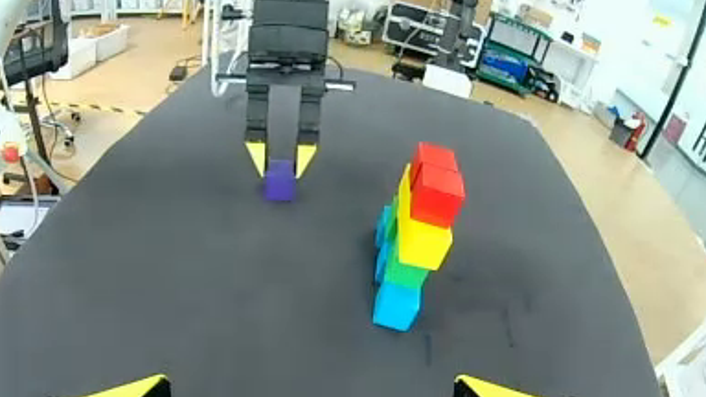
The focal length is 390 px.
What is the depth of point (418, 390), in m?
0.27
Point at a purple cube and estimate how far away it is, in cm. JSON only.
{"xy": [280, 171], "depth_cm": 38.2}
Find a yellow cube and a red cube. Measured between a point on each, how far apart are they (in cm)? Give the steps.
Yellow cube: pixel (427, 241), depth ≈ 26.3 cm
Red cube: pixel (438, 190), depth ≈ 24.8 cm
Gap in the image plane ≈ 3.4 cm
Depth gap = 26.3 − 24.8 = 1.5 cm
Distance = √(gap in the image plane² + depth gap²) = √(3.4² + 1.5²) = 3.7 cm
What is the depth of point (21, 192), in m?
1.37
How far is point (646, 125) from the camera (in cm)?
323.0
